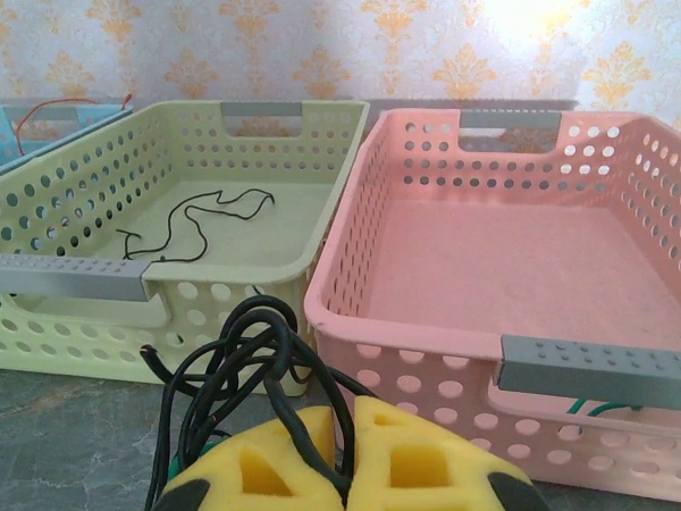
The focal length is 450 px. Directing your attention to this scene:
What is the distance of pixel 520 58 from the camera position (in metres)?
0.42

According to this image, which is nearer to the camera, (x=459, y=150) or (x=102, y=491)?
(x=102, y=491)

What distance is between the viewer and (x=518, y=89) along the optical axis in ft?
1.43

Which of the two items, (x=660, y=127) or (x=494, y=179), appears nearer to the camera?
(x=660, y=127)

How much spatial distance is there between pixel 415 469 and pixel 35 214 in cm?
31.1

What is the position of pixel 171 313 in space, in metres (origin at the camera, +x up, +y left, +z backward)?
(-0.025, 0.071, -0.187)

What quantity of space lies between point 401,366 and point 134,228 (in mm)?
304

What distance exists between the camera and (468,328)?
0.26 meters

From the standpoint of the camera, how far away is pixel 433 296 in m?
0.28

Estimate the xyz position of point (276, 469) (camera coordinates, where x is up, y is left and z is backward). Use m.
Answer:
(-0.035, 0.010, -0.072)

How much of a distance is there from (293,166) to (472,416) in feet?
1.07

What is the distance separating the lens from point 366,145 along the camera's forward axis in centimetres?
29.9

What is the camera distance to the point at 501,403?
0.519 feet

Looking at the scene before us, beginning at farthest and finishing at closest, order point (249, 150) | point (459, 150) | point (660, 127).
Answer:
point (249, 150)
point (459, 150)
point (660, 127)

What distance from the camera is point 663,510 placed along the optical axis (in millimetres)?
170

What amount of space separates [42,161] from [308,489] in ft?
1.05

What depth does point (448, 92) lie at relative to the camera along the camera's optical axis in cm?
44.8

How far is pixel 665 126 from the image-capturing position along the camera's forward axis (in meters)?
0.31

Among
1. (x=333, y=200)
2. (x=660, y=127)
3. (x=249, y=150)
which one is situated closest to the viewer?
(x=333, y=200)

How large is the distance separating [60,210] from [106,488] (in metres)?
0.21

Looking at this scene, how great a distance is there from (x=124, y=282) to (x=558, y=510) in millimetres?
192

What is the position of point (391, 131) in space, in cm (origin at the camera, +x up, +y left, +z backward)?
(10.6, -4.3, -38.0)

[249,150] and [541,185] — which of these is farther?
[249,150]
